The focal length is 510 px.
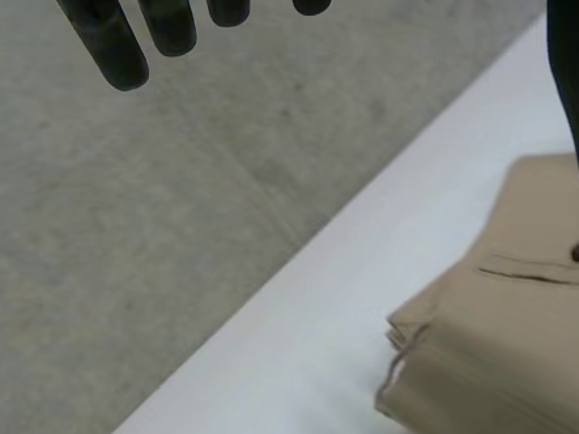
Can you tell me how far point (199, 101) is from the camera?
0.642 metres

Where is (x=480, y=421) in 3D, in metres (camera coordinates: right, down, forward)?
(0.084, 0.090, 0.222)

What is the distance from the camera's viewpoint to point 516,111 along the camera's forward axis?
56.8 cm

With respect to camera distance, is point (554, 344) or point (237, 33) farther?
point (237, 33)

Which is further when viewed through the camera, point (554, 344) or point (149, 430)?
point (149, 430)

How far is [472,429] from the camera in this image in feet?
0.732

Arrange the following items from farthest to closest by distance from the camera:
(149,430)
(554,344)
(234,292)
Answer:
(234,292)
(149,430)
(554,344)

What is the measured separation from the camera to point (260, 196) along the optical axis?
0.677 meters

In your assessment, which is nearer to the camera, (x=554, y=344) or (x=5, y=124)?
(x=554, y=344)

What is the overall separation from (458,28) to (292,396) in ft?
1.996

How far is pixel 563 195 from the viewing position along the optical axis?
295mm

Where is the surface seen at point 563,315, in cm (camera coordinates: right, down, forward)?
(12.9, 4.7, 23.3)

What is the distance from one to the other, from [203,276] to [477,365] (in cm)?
46.1

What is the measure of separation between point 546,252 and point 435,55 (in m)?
0.555

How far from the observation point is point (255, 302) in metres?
0.657

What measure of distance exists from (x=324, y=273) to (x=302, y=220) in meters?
0.135

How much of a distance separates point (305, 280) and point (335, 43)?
0.329m

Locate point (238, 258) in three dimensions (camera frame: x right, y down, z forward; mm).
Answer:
(-65, 53, 672)

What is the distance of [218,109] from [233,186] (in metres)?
0.099

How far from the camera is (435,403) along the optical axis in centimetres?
24.6

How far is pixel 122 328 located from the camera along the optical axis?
2.069 feet

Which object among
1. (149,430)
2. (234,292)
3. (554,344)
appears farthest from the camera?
(234,292)

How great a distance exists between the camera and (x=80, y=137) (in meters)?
0.601
